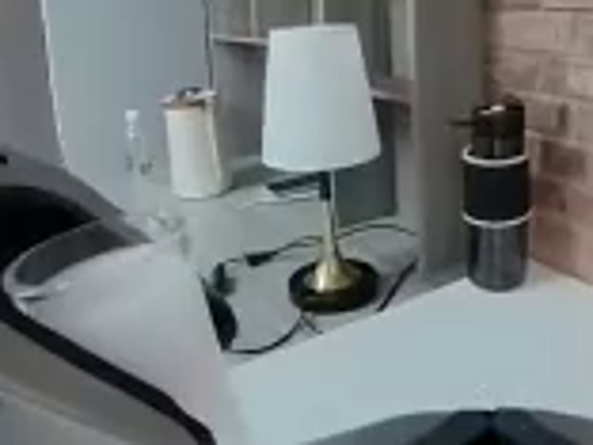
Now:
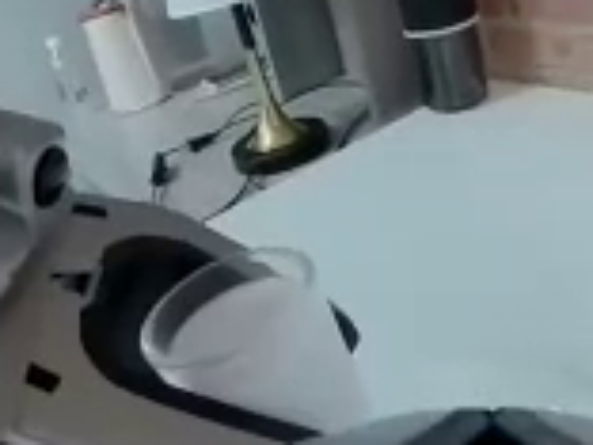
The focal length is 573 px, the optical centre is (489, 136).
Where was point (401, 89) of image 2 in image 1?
[449, 254]
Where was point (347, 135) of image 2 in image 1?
[395, 286]
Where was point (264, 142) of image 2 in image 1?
[320, 282]
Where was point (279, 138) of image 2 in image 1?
[334, 282]
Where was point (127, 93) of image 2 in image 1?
[191, 179]
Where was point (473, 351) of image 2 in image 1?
out of view
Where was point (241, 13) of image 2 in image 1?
[324, 169]
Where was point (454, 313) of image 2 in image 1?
out of view
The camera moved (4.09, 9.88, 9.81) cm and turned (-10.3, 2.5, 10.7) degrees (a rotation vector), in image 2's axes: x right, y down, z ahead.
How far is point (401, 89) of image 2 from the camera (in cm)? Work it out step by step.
Match in image 1: (449, 254)
Lens distortion: small
Corrected for the turn = (449, 254) rotated by (10.3, -2.5, -10.7) degrees = (438, 158)
Parallax in y = 158 - 89 = 69 px
Pixels from centre = 158 - 136 = 22 px
Depth = (focal length * move down - pixels from centre * move ahead) / parallax = (573 * 9.88 - 22 * 9.81) / 69 = (5661.24 - 215.82) / 69 = 5445.42 / 69 = 78.9 cm
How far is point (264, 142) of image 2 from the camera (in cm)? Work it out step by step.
Match in image 1: (320, 282)
Lens distortion: too large to triangulate
Depth by eye ~ 69.5 cm
